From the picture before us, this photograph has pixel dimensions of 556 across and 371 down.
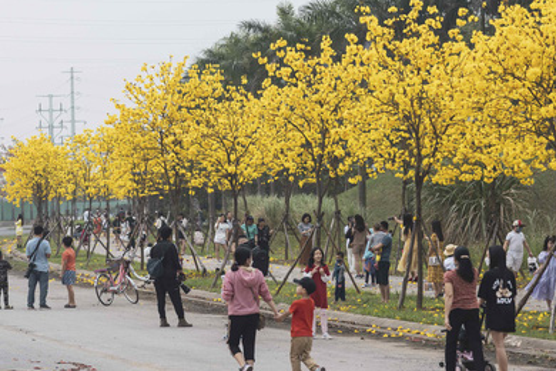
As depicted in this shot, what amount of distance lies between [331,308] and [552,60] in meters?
7.46

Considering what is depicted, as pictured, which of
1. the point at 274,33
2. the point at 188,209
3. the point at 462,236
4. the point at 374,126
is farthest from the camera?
the point at 188,209

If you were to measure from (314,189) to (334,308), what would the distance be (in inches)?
1490

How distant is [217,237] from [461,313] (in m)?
23.6

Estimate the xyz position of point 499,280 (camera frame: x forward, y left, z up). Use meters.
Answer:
(13.94, -2.80, -1.20)

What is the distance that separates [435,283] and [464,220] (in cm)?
867

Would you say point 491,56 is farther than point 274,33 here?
No

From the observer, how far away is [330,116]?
27.5 m

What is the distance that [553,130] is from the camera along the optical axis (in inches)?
770

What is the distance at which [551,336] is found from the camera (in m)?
18.3

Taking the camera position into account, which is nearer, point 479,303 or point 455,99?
point 479,303

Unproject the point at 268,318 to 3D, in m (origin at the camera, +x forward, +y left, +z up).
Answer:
(23.41, 0.20, -2.87)

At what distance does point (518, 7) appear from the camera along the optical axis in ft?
67.2

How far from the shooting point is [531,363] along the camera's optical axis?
16447 mm

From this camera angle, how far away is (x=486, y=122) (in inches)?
861

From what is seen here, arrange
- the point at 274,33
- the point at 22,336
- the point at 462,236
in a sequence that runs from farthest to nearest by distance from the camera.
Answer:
the point at 274,33, the point at 462,236, the point at 22,336

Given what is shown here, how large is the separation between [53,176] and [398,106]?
3571 cm

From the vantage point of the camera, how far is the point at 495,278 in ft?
45.7

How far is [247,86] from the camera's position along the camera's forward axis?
64.1 meters

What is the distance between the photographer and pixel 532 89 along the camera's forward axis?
64.7 feet

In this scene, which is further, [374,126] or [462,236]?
[462,236]

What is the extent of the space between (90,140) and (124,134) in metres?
12.4

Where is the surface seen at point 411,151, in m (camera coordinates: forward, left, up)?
(24.61, -2.97, 0.75)
